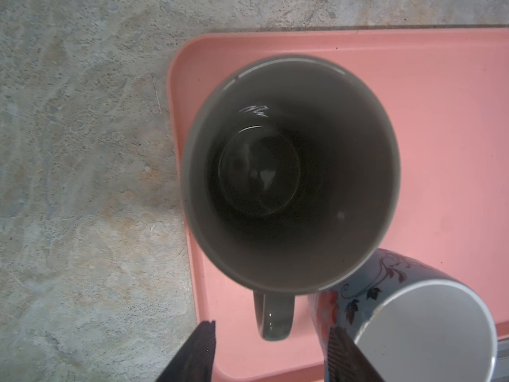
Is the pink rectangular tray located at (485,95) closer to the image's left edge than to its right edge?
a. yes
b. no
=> b
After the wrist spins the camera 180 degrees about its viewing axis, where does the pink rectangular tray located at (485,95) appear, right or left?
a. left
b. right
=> a
